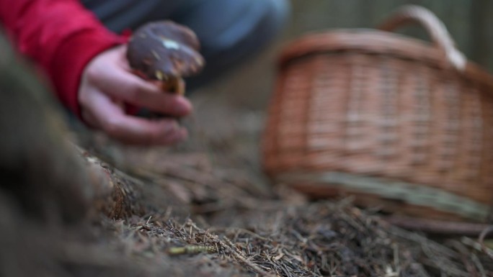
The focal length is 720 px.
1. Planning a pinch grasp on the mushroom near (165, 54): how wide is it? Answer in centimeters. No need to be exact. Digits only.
9
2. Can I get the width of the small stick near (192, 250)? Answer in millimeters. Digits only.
8
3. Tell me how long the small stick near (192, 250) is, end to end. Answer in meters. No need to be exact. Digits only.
0.04
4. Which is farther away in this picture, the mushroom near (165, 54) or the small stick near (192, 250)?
mushroom
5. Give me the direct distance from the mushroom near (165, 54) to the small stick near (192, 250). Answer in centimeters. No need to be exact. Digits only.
30
